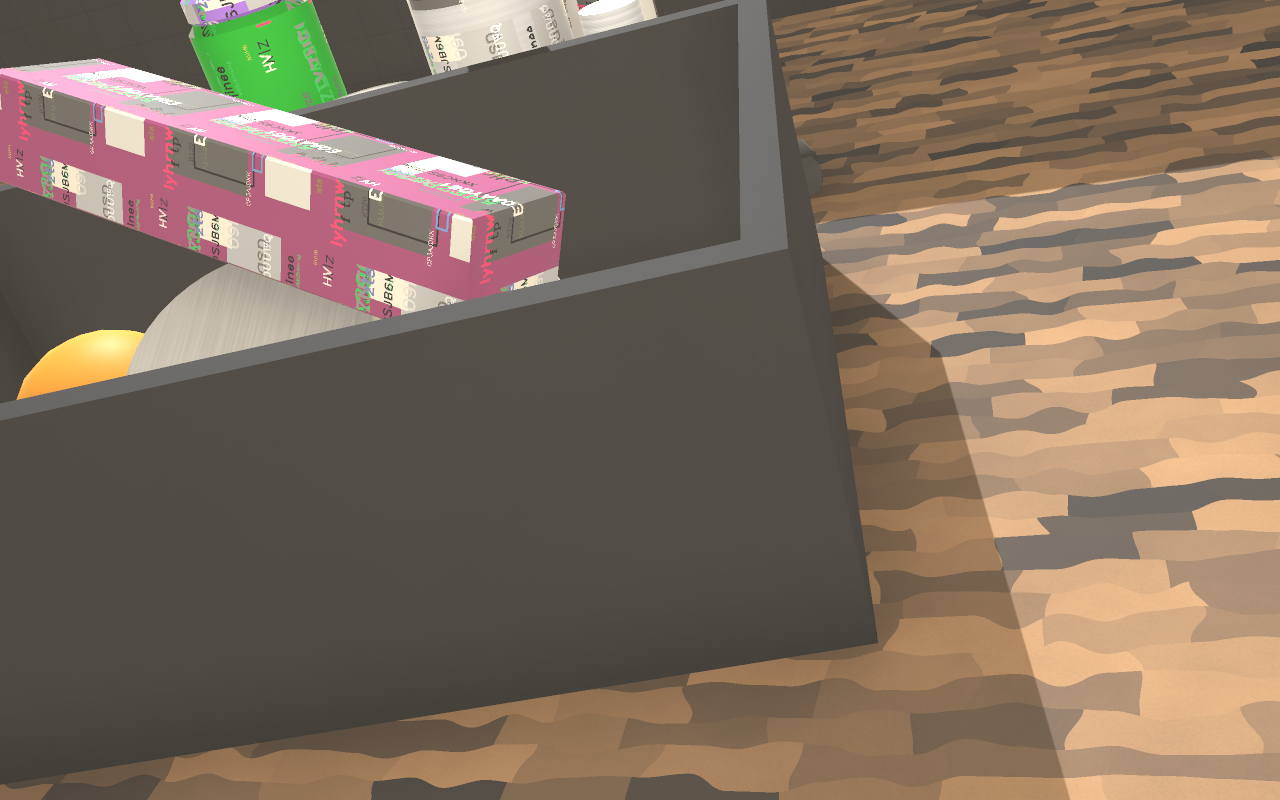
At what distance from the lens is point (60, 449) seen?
0.34 meters

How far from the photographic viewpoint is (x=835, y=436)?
35.2 centimetres

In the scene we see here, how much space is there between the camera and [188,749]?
0.40 metres

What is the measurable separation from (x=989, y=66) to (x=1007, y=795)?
537 mm

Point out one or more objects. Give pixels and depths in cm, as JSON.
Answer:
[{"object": "box", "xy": [274, 189], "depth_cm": 38.7}]

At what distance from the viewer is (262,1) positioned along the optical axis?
727 millimetres

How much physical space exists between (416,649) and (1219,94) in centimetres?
47.5

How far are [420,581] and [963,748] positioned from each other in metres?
0.15

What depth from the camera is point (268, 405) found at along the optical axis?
1.093 ft

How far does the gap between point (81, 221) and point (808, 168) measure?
336 millimetres

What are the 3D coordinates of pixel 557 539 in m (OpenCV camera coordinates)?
(-0.022, 0.037, 0.348)

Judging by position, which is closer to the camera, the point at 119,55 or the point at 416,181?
the point at 416,181

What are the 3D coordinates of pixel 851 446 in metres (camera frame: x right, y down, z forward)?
(0.072, 0.016, 0.447)

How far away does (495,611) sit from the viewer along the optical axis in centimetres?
36.2

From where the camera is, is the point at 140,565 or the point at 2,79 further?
the point at 2,79

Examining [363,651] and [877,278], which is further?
[877,278]

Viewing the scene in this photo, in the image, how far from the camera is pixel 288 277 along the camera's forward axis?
396mm

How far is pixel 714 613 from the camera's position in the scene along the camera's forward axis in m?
0.36
